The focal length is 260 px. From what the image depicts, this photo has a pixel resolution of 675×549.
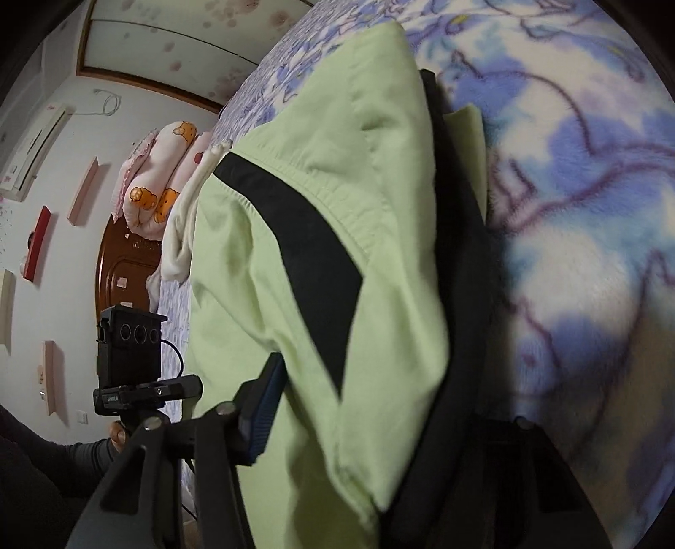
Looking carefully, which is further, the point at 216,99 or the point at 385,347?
the point at 216,99

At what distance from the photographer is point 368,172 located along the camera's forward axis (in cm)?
8.1

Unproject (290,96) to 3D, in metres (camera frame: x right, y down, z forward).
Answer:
(-0.056, -0.227, 0.235)

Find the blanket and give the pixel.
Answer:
[591,211]

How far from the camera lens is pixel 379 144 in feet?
0.217

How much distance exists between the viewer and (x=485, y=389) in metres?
0.065

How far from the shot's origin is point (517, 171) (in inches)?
2.47

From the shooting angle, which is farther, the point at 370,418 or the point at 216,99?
the point at 216,99

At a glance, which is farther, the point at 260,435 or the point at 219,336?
the point at 219,336

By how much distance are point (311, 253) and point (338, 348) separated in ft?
0.122

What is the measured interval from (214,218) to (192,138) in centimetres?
146.2

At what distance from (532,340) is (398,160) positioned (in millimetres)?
62

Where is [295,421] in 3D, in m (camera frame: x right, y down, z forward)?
(-0.018, 0.055, 0.099)

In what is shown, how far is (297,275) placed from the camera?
0.329 feet

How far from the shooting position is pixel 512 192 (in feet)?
0.213

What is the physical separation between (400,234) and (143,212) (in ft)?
4.987

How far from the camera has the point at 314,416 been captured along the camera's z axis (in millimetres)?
92

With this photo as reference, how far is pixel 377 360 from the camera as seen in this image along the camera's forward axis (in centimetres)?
6.4
